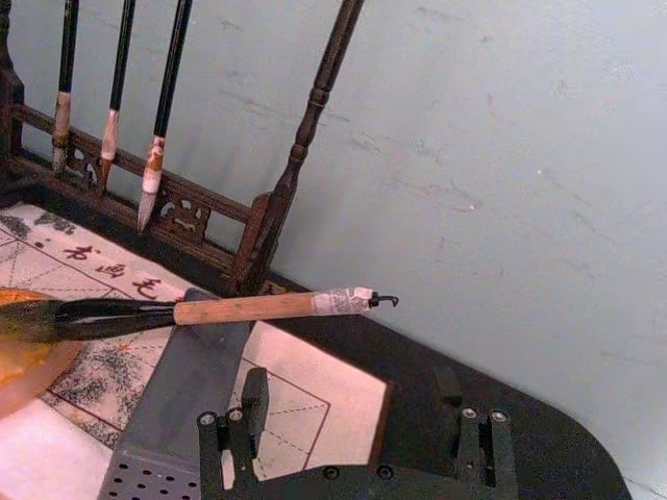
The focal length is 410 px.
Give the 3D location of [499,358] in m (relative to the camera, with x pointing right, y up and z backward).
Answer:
(0.178, -0.115, -0.431)

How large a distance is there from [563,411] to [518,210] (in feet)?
0.714

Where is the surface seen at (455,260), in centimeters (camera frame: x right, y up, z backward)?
(12.4, -1.0, -40.7)

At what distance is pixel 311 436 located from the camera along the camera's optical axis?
0.286m

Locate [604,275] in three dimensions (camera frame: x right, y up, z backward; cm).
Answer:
(25.1, -2.3, -37.3)

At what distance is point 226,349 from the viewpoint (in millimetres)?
248

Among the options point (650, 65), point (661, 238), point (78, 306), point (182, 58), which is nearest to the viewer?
point (78, 306)

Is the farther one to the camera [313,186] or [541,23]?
[313,186]

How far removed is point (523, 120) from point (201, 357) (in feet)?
1.032

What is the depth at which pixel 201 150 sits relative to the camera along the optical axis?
0.442 m

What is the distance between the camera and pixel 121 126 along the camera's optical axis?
0.459 meters

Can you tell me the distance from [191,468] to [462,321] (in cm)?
32.0

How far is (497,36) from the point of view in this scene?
33.0cm

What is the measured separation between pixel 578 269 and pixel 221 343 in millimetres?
325

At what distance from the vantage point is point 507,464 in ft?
0.379

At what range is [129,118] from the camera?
45.3cm

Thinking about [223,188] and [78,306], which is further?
[223,188]

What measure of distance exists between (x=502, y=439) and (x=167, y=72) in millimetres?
289

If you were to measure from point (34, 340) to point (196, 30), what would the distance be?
31.3 cm

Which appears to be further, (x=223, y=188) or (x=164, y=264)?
(x=223, y=188)

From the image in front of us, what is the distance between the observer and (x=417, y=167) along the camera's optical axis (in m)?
0.385

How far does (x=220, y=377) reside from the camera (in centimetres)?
22.8

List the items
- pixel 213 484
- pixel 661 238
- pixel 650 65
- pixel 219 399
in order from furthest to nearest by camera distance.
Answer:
pixel 661 238, pixel 650 65, pixel 219 399, pixel 213 484
